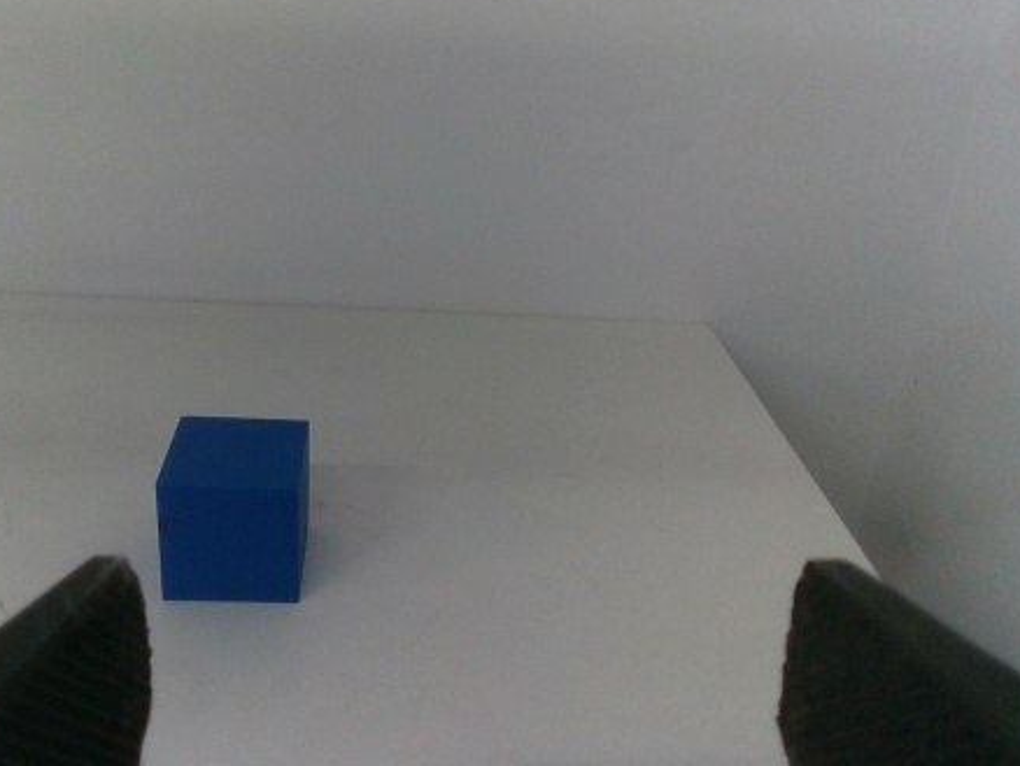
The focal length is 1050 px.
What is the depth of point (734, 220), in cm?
64.4
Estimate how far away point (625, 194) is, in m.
0.637
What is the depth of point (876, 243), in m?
0.650
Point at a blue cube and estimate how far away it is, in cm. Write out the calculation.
Location: (234, 478)
Opposite edges: (230, 598), (234, 419)
Size in pixels = sqrt((234 - 230)**2 + (598 - 419)**2) = 179 px
Actual size ~ 6.8 cm
Depth = focal length * actual size / size in pixels = 1050 * 6.8 / 179 = 39.9 cm
